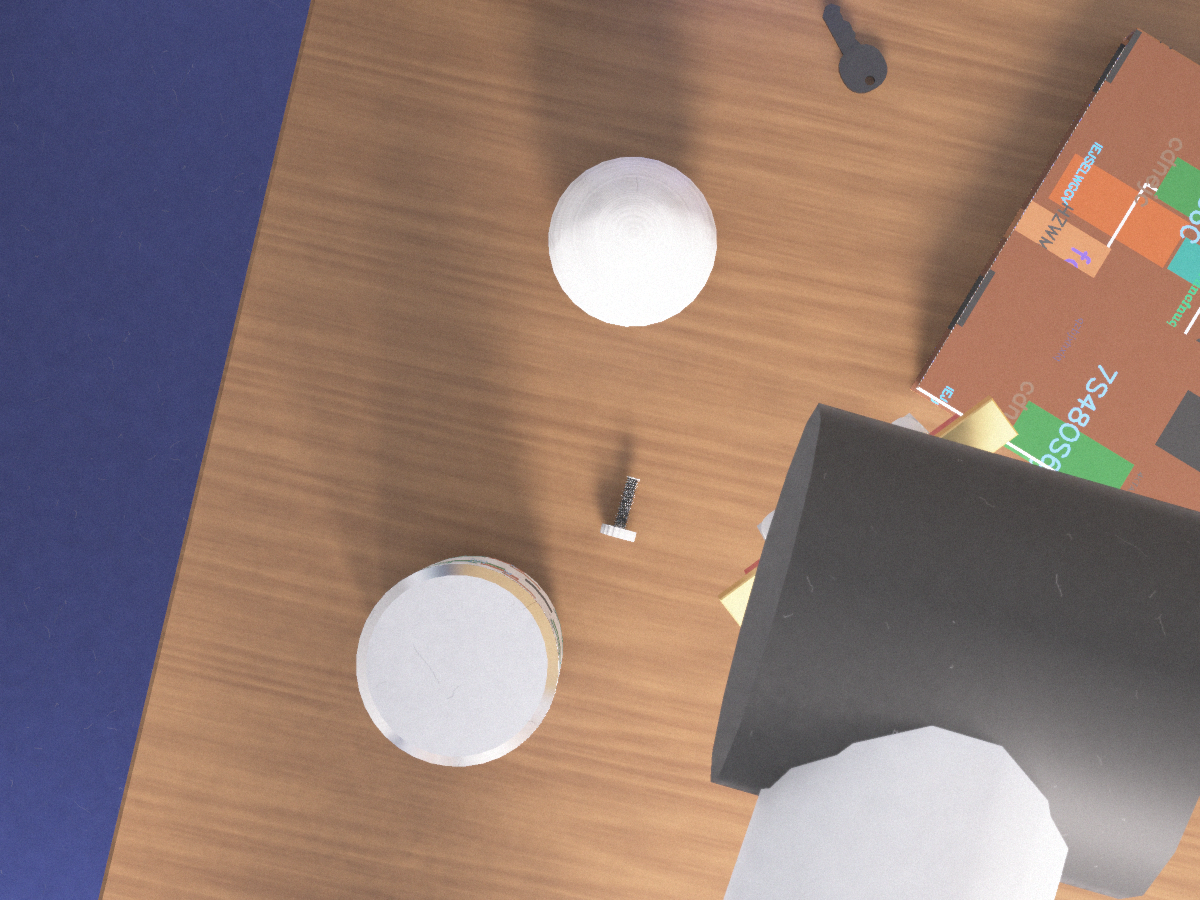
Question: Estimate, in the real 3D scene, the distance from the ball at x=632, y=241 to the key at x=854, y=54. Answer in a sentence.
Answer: Going straight from the ball at x=632, y=241 to the key at x=854, y=54 covers 13.9 cm.

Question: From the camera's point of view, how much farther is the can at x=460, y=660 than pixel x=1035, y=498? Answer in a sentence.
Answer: The depth gap between pixel x=1035, y=498 and the farther can at x=460, y=660 is 26.4 cm.

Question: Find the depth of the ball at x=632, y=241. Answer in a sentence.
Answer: The camera sees the ball at x=632, y=241 at a depth of 93.9 cm.

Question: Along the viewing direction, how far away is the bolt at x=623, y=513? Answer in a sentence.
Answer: In camera coordinates, the bolt at x=623, y=513 has a depth of 99.5 cm.

